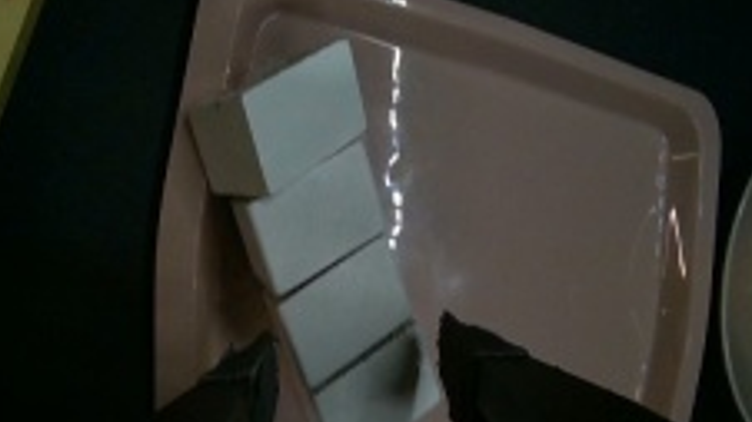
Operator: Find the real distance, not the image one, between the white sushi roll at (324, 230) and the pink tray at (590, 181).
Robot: ~13 cm
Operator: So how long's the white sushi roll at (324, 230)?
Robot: ~4 cm
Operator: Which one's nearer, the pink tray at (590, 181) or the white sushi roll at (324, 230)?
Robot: The white sushi roll
